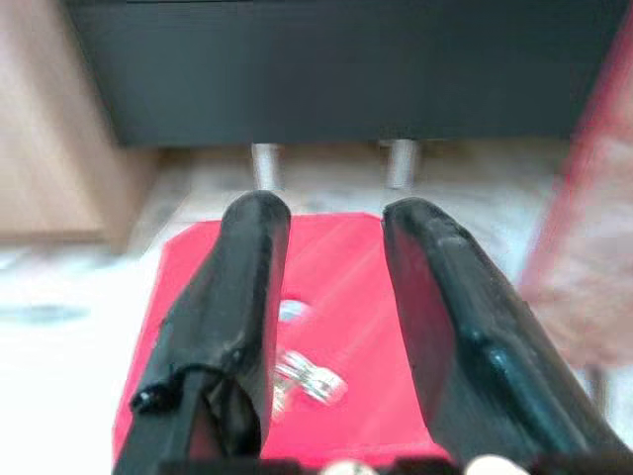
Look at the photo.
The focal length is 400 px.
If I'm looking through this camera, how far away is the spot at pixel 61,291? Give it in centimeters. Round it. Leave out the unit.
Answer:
92
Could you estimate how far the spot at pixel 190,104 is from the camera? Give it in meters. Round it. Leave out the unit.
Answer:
0.92
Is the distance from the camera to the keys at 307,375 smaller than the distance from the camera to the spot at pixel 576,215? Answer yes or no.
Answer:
yes
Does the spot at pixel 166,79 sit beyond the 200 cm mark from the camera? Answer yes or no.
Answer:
no
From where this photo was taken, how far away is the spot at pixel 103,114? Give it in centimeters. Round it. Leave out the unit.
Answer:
93
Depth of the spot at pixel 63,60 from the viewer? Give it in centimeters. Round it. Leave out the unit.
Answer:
81
